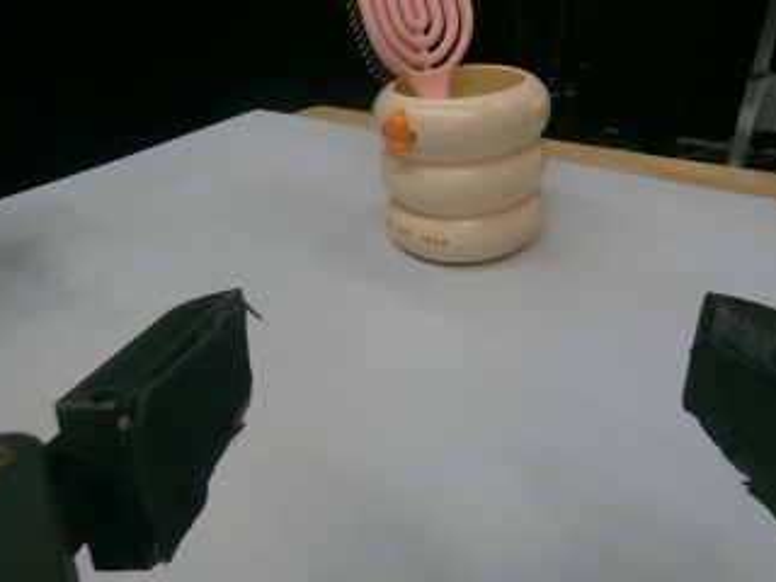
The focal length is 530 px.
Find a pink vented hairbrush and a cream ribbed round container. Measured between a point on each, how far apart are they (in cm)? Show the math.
Pink vented hairbrush: at (415, 30), depth ≈ 30.6 cm
Cream ribbed round container: at (461, 163), depth ≈ 28.6 cm
Gap in the image plane ≈ 8.6 cm
Depth gap = 30.6 - 28.6 = 2.0 cm
Distance = √(gap in the image plane² + depth gap²) = √(8.6² + 2.0²) = 8.8 cm
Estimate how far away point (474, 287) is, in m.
0.303
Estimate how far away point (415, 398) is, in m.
0.236
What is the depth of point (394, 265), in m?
0.331
